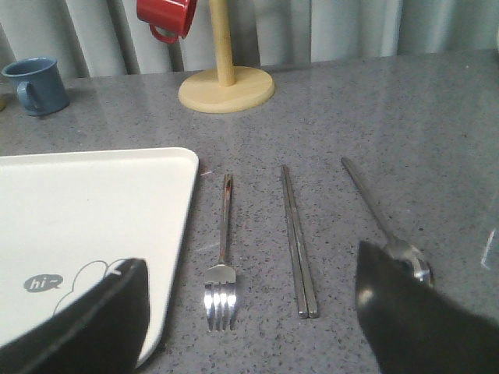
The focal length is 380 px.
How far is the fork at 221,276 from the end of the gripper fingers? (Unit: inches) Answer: The gap is 7.4 in.
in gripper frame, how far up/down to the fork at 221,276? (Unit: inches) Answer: Shift 4.1 in down.
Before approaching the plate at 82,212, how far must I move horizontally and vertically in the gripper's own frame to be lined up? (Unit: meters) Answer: Go 0.170 m left and 0.097 m down.
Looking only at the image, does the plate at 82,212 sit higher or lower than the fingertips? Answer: The plate at 82,212 is higher in the image.
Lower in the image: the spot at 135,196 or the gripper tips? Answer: In the image, the gripper tips appear lower than the spot at 135,196.
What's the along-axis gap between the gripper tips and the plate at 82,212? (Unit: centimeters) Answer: 25.1 cm or so.
